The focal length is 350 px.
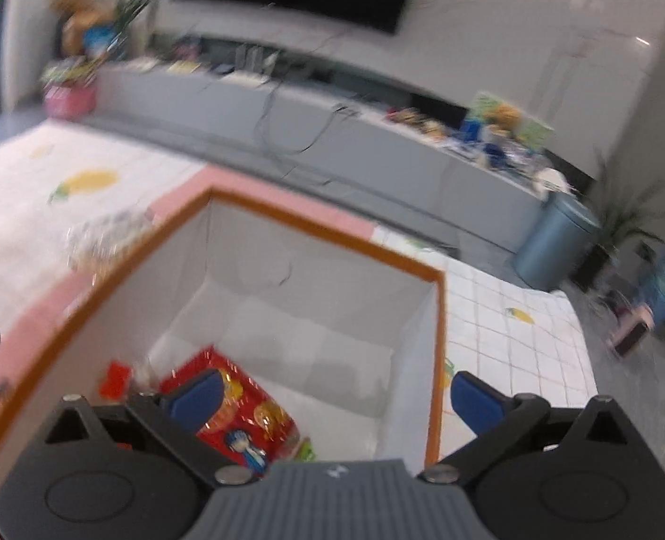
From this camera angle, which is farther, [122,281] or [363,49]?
[363,49]

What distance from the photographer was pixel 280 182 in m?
1.391

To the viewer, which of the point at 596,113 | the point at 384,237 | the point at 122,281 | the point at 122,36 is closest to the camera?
the point at 122,281

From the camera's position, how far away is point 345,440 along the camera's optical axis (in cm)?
25.1

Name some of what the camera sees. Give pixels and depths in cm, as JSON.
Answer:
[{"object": "red packet", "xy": [245, 415], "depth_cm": 22.5}, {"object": "box", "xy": [292, 235], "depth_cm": 28.1}]

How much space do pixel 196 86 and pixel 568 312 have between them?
5.445 feet

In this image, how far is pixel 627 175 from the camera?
1.262m

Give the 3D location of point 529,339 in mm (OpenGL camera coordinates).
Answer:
(261, -89, -409)

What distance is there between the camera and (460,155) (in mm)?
1336

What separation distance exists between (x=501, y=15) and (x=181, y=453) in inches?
67.63

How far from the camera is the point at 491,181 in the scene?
131.5 centimetres

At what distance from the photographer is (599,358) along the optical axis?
1.072 metres

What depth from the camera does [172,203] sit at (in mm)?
429

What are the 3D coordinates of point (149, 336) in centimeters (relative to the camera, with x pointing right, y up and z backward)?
(-15.1, -5.3, -26.0)

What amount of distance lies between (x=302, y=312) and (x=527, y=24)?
63.09 inches

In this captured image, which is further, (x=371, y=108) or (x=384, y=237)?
(x=371, y=108)

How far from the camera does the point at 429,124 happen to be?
4.814 feet

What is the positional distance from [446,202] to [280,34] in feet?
3.690
